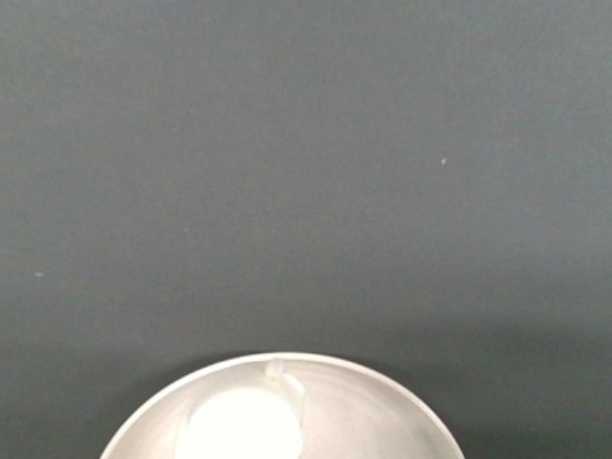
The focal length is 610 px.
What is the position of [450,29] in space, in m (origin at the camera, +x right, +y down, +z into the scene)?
(0.066, -0.091, 0.295)

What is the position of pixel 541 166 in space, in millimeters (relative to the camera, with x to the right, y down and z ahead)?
(114, -30, 307)

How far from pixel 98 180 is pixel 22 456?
0.499ft

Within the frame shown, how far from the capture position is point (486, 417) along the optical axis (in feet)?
1.064

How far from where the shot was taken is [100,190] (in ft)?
0.951

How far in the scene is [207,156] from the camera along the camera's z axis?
0.959ft

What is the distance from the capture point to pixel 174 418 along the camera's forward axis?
299 mm

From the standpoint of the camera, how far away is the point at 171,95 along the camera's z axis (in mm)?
287

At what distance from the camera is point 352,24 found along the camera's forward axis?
29.0 cm

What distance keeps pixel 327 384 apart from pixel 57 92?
19.0 centimetres

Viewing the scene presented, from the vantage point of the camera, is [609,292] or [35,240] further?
[609,292]

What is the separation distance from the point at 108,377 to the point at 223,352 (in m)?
0.061

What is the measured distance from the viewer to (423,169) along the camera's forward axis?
303 millimetres

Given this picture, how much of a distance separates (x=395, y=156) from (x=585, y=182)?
0.316ft

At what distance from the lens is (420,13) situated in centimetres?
29.3

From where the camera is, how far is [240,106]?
291mm

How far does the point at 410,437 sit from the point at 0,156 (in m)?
0.243

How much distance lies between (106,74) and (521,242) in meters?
0.215

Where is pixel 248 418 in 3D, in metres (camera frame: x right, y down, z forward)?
(-0.016, 0.052, 0.164)

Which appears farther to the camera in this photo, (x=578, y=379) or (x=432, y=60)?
(x=578, y=379)
